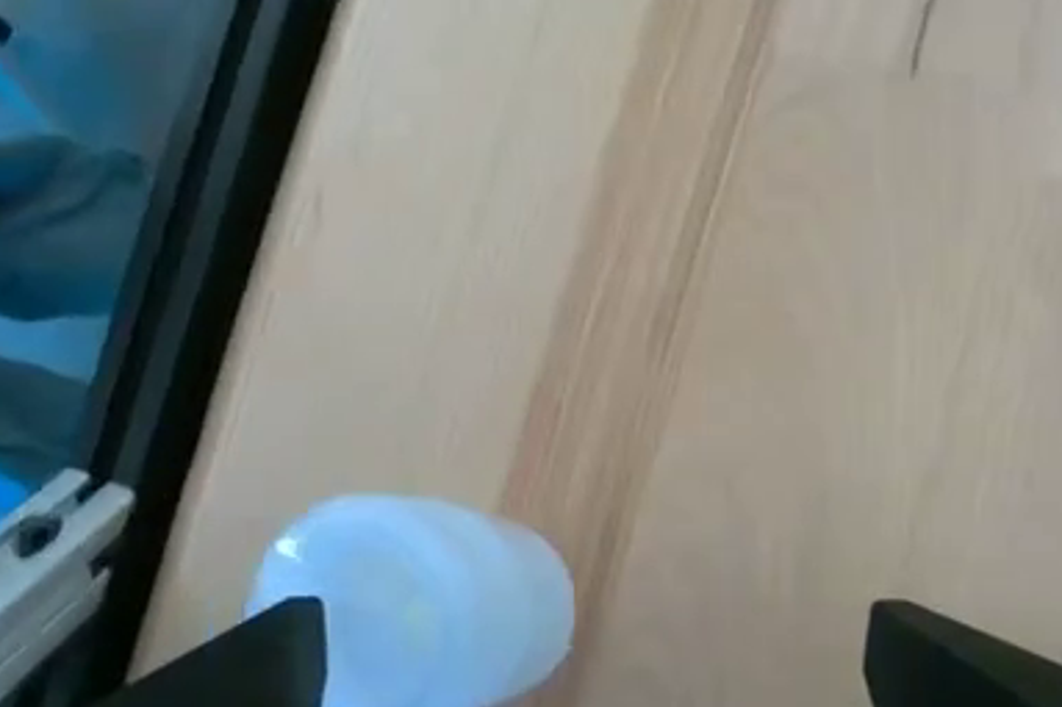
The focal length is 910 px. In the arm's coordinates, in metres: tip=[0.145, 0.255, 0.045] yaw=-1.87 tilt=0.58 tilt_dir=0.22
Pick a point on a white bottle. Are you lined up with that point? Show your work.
White bottle: pixel (439, 586)
Going straight down, the gripper lands at: (680, 625)
Error right in the image ≈ -0.025 m
Error up in the image ≈ 0.006 m
Image right, in the arm's axes = (cos(yaw), sin(yaw)) = (cos(-1.87), sin(-1.87)) = (-0.295, -0.956)
Image up, in the arm's axes = (-sin(yaw), cos(yaw)) = (0.956, -0.295)
Move = error right · image right + error up · image up = -0.025 · (-0.295, -0.956) + 0.006 · (0.956, -0.295) = (0.013, 0.022) m
Target = tip + move = (0.145, 0.255) + (0.013, 0.022) = (0.158, 0.277) m
Length of the move = √(0.013² + 0.022²) = 0.026 m
Lined up (within 0.02 m)? 0.026 ≥ 0.02, so no
